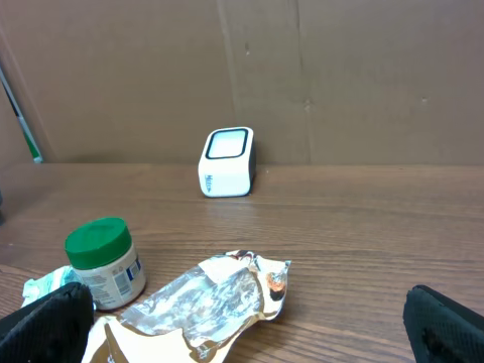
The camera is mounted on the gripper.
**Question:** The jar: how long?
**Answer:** Roughly 99mm at its longest.

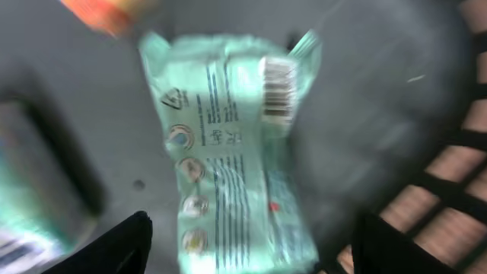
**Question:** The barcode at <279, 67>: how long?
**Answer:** Roughly 30mm at its longest.

